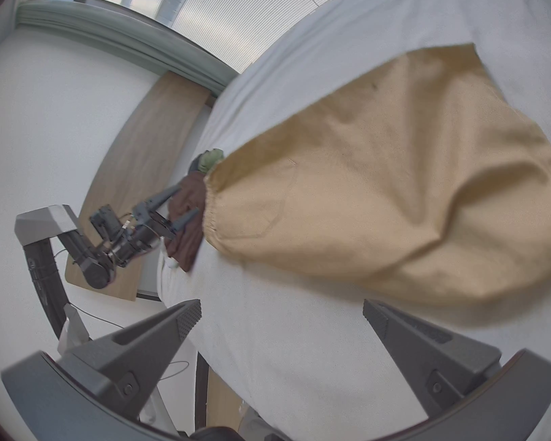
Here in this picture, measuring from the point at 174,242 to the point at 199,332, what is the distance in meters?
0.295

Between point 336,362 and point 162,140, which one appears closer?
point 336,362

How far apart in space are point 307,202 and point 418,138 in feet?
0.380

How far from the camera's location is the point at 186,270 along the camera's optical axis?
0.446m

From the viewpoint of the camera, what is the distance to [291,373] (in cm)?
15.7

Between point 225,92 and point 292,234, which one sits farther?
point 225,92

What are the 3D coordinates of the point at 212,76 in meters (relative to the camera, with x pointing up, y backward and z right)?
(1.040, -1.005, -0.468)

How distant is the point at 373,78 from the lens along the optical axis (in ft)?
0.464

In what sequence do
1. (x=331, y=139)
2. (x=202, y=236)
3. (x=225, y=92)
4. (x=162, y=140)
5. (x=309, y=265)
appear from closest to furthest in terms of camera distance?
(x=309, y=265)
(x=331, y=139)
(x=202, y=236)
(x=162, y=140)
(x=225, y=92)

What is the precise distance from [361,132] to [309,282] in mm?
167

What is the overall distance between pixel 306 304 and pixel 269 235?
0.275ft

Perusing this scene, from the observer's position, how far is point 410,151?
11.4 centimetres

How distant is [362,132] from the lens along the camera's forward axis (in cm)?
15.4

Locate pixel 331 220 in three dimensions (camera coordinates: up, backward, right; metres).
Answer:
(0.000, -0.145, 0.048)

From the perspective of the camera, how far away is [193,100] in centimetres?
104.2

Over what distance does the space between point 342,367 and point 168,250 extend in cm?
58.2

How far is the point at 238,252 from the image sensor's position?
0.744ft

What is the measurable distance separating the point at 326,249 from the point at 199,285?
367 mm

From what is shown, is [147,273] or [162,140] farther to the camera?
[162,140]

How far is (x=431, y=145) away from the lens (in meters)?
0.103

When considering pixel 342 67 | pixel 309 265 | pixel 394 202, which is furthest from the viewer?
pixel 342 67

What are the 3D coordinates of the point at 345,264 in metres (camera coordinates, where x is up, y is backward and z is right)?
(-0.033, -0.123, 0.052)

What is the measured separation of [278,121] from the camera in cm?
33.9
